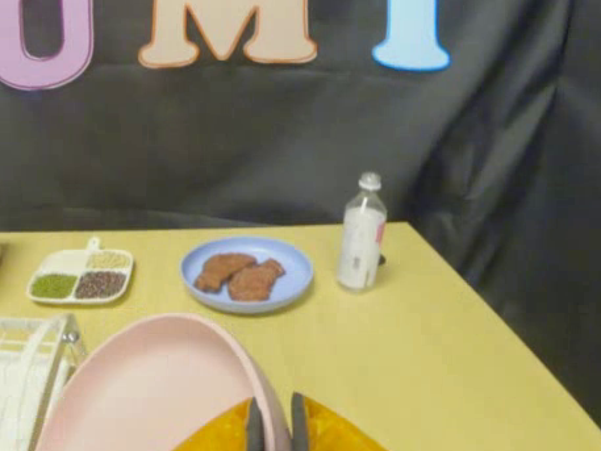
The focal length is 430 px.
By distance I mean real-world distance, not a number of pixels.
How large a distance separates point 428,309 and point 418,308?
0.57 inches

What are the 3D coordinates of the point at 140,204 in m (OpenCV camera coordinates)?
(-0.356, -0.055, 0.911)

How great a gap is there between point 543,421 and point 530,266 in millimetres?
675

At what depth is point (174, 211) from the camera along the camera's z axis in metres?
0.93

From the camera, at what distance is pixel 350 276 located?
64.0cm

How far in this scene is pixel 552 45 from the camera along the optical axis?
32.36 inches

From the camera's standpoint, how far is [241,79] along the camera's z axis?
0.82m

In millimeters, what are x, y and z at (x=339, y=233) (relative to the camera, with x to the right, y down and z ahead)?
(76, 17, 828)

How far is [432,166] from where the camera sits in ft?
3.16

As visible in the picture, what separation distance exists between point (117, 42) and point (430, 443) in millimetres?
933

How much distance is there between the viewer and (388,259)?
743mm

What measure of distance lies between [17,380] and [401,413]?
0.45 metres

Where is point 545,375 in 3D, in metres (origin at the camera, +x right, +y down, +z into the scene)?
(0.338, 0.232, 0.487)

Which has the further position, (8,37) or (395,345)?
(8,37)

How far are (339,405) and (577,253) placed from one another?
743mm

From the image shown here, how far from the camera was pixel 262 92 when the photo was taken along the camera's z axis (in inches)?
33.13

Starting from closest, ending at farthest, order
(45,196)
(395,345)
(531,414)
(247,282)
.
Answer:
(531,414) → (395,345) → (247,282) → (45,196)

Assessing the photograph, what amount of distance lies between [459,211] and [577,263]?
1.083 ft

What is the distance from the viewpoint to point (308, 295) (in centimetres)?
63.8

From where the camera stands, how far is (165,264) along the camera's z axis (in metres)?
0.69

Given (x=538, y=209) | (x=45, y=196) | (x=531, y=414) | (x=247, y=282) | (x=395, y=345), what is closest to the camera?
(x=531, y=414)

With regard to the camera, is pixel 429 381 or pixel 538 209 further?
pixel 538 209

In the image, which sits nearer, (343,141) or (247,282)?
(247,282)
